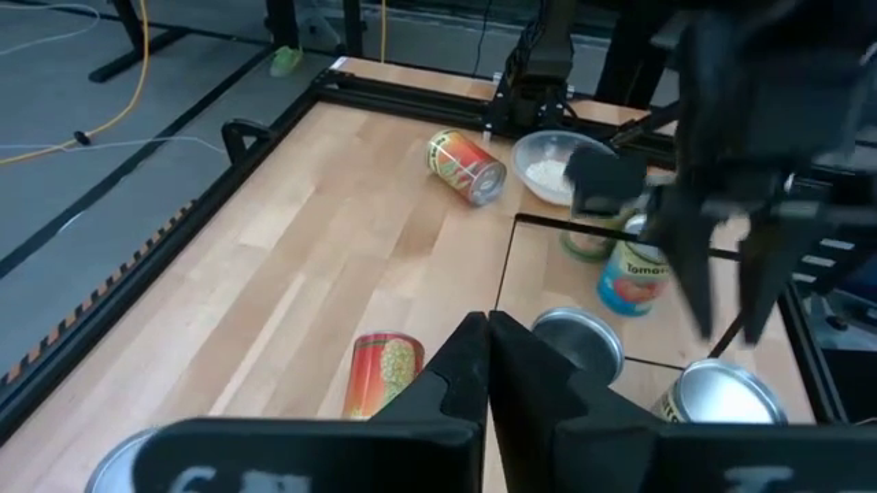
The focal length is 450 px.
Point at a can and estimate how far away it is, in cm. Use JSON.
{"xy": [470, 170], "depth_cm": 59.2}
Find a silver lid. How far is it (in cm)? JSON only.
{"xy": [722, 396], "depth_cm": 29.7}
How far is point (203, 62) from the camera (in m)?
2.61
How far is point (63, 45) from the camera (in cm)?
261.0
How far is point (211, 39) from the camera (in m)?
2.83
